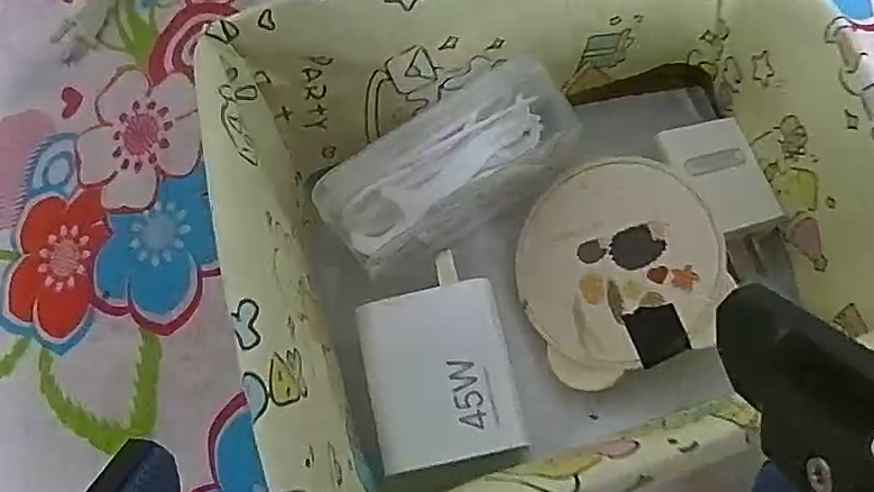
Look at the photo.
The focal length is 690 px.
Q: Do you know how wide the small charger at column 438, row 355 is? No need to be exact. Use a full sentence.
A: The width of the small charger at column 438, row 355 is 45 mm.
